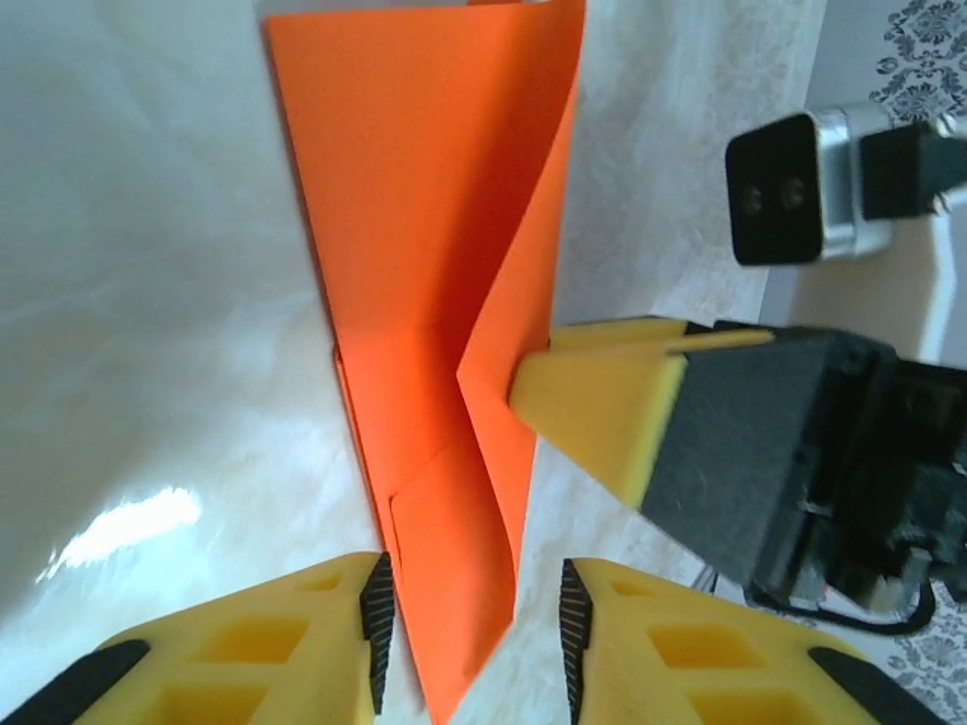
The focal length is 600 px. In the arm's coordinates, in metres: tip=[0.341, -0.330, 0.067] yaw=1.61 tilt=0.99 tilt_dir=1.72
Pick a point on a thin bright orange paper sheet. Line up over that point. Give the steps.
Thin bright orange paper sheet: at (428, 114)
Spot straight below the gripper: (275, 489)
Offset right in the picture ≈ 0.044 m
Offset up in the picture ≈ 0.070 m
Picture right, in the arm's axes = (cos(yaw), sin(yaw)) = (cos(1.61), sin(1.61)) = (-0.039, 0.999)
Picture up, in the arm's axes = (-sin(yaw), cos(yaw)) = (-0.999, -0.039)
Move = offset right × picture right + offset up × picture up = 0.044 × (-0.039, 0.999) + 0.070 × (-0.999, -0.039) = (-0.072, 0.041) m
Goal = tip + move = (0.341, -0.330) + (-0.072, 0.041) = (0.269, -0.289) m
Distance to move = √((-0.072)² + 0.041²) = 0.083 m
Lined up before the move (within 0.02 m)? 0.083 ≥ 0.02, so no
